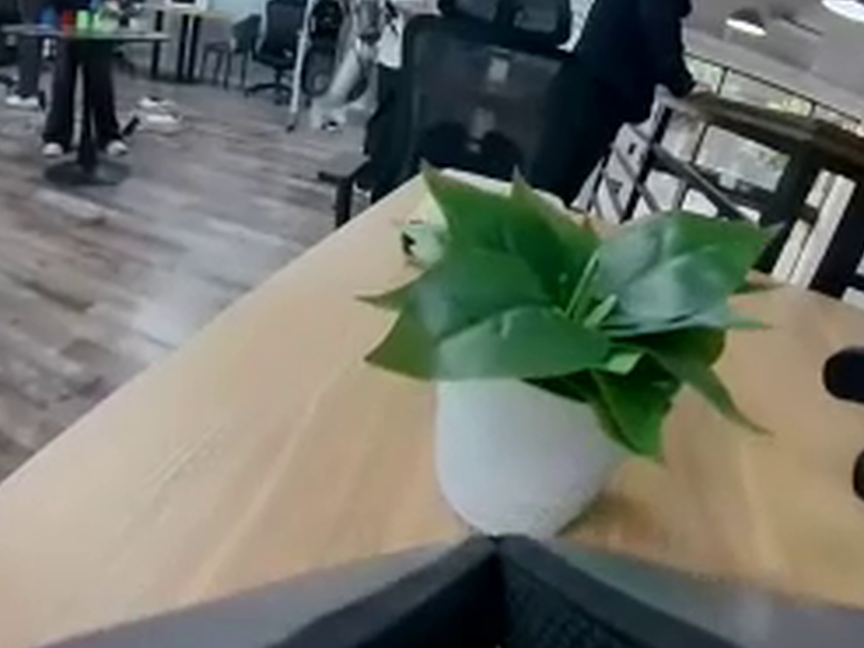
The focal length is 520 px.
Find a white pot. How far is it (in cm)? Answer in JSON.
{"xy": [526, 457], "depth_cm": 20.6}
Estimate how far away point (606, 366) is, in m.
0.170
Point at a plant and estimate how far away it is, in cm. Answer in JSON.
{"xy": [617, 320], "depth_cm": 18.9}
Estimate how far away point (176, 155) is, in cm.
281.8
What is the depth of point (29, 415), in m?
1.004
